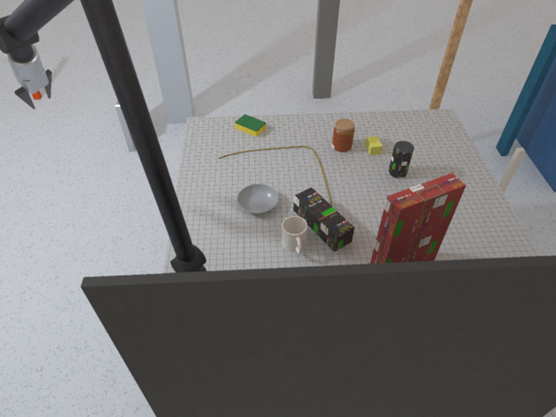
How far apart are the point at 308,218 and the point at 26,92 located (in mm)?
842

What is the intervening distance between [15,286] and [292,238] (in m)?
1.65

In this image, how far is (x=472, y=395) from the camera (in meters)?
1.17

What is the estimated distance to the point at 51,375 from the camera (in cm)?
184.9

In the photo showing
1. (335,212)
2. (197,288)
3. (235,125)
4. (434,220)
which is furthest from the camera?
(235,125)

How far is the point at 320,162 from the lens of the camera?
1.58 metres

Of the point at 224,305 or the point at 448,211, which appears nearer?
the point at 224,305

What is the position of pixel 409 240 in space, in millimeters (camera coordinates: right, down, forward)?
(337, 83, 1116)

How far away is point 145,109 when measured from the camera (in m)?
0.86

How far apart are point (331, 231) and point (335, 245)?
4.6 cm

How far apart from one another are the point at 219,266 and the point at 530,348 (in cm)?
80.7

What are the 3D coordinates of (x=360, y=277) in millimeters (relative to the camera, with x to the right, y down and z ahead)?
(140, 118, 739)

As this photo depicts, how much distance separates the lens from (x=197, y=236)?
134.8 cm

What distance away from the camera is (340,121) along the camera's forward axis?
1.59 meters

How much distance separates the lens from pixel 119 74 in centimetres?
79.3

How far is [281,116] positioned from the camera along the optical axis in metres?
1.80

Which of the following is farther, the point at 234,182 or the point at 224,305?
the point at 234,182
